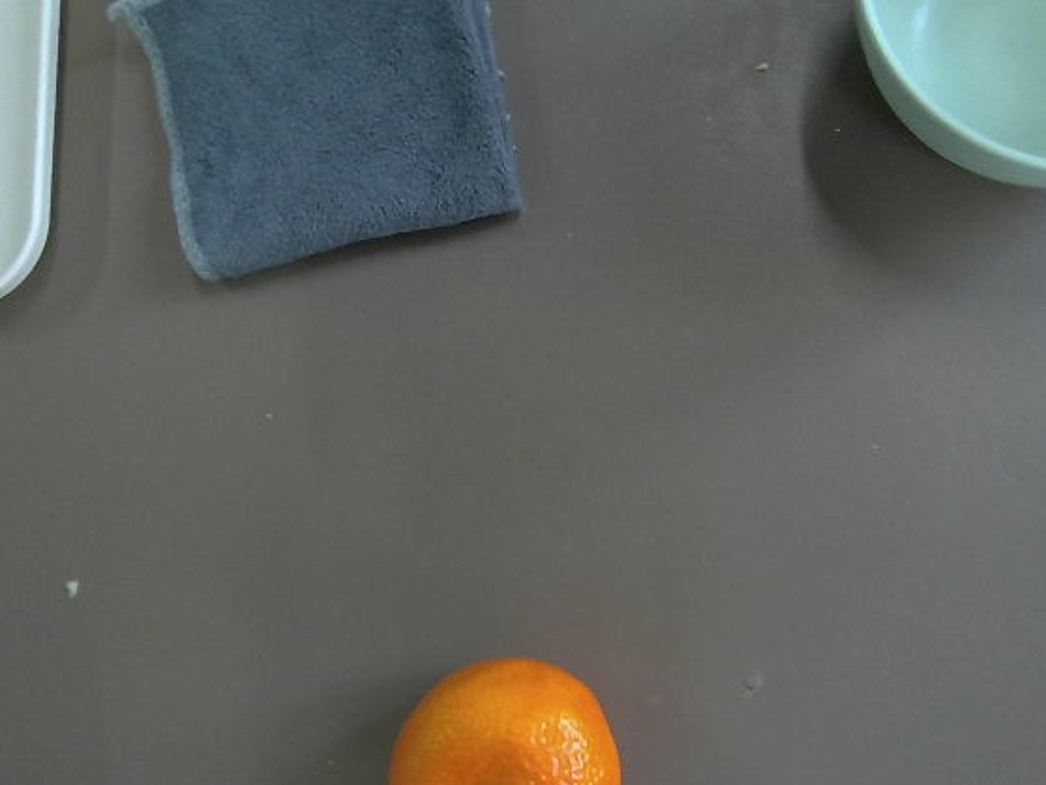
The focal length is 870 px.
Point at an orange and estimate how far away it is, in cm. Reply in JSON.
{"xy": [507, 763], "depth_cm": 25.0}
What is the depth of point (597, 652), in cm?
30.4
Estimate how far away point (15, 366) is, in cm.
32.7
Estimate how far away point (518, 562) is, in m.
0.31
